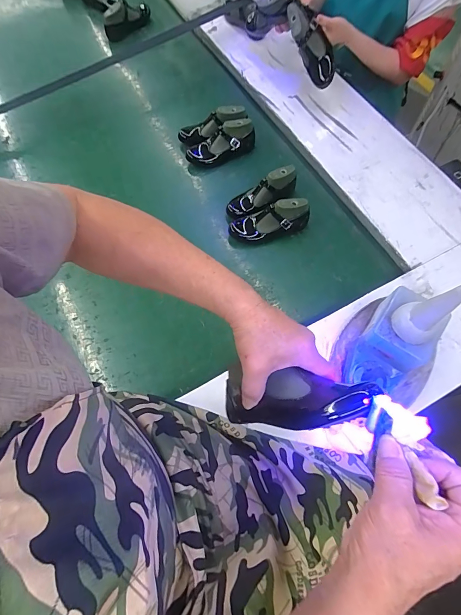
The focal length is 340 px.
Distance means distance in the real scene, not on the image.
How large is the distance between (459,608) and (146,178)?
5.763ft

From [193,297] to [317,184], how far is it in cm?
68.1

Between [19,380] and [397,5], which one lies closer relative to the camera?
[19,380]

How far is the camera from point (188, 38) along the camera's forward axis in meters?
1.087

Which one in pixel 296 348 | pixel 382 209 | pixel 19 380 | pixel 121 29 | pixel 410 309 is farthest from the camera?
pixel 121 29

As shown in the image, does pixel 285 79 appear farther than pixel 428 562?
Yes

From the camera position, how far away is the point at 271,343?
0.359 meters

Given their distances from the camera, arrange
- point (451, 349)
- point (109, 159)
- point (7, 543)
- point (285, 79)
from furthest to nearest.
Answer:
point (109, 159) > point (285, 79) > point (451, 349) > point (7, 543)

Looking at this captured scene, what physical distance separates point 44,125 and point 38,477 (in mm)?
1190

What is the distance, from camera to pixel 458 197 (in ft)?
2.768

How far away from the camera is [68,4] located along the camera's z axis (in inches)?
54.99

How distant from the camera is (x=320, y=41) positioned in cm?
85.8

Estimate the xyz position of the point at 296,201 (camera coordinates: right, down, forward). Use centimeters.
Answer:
(15.8, -25.2, 80.7)

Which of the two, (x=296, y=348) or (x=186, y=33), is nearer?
(x=296, y=348)

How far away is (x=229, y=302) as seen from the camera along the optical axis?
0.369 m

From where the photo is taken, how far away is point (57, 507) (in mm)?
207

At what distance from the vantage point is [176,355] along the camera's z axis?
75.1cm

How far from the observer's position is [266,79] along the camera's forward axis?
40.34 inches

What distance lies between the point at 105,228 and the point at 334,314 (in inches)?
20.60

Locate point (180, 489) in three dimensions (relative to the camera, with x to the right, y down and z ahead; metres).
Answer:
(-0.061, 0.223, 0.415)

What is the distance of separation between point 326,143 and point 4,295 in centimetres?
91.8

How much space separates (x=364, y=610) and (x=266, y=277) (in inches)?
25.87

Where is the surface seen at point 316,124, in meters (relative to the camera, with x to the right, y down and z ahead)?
(0.247, -0.527, 0.976)
